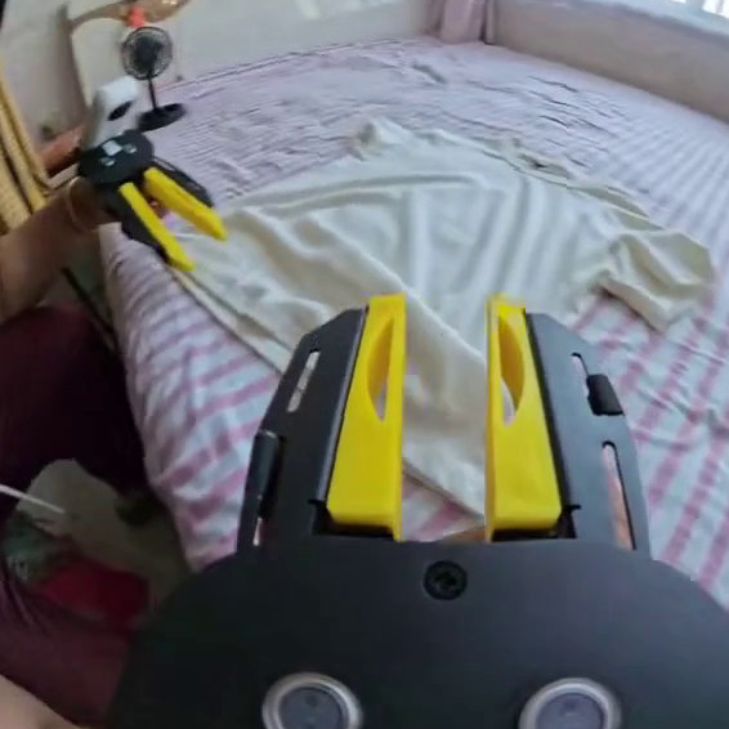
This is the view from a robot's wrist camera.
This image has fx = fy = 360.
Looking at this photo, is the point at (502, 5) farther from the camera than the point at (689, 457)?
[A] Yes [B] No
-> [A]
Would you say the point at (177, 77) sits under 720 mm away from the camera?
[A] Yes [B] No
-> [B]
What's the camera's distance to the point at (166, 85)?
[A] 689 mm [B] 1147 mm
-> [B]
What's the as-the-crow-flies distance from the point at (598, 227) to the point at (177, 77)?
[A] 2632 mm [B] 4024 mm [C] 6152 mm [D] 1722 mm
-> [D]
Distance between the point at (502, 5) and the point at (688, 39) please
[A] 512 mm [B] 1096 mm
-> [B]
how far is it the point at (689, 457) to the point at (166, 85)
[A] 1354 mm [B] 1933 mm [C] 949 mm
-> [B]
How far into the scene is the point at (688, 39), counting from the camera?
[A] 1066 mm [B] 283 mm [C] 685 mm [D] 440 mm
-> [C]
